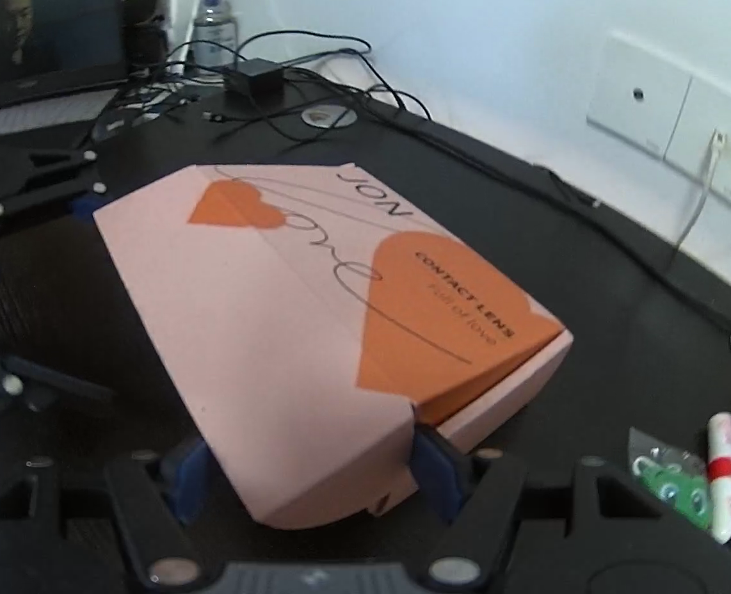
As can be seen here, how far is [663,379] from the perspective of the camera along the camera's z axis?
0.271 m

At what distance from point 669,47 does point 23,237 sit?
585 mm

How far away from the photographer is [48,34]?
517 mm

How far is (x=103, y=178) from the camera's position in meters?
0.389

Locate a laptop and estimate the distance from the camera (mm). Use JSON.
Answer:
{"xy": [32, 36], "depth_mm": 510}

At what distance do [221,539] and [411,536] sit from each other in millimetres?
86

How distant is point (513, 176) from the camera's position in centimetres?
42.2

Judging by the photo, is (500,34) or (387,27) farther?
(387,27)

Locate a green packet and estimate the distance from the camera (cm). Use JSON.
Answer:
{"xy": [670, 479], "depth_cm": 20.0}

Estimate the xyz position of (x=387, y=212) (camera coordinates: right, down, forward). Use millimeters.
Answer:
(12, -43, 237)

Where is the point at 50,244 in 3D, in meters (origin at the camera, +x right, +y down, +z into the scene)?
(-0.249, -0.045, 0.315)

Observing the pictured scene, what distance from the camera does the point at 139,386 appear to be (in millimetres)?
236

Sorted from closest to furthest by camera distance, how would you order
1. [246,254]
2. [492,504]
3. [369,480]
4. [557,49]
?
[492,504] → [369,480] → [246,254] → [557,49]

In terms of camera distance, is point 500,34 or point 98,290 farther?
point 500,34

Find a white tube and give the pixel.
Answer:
(721,472)

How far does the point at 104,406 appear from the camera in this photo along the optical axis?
17.2 cm

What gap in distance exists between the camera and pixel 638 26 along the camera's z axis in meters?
0.322

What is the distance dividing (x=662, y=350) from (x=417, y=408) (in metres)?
0.250

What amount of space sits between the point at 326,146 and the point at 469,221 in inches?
6.51

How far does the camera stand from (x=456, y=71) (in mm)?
478
